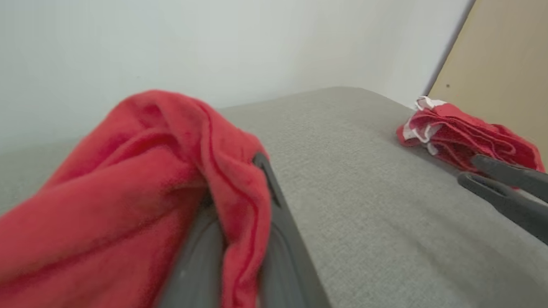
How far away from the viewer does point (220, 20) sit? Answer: 49.4 cm
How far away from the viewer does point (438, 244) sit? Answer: 27.1 cm
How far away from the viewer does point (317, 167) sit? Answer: 31.8 cm
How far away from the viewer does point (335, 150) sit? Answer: 36.6 cm
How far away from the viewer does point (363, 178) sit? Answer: 32.4 cm
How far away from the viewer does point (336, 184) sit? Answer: 30.0 cm
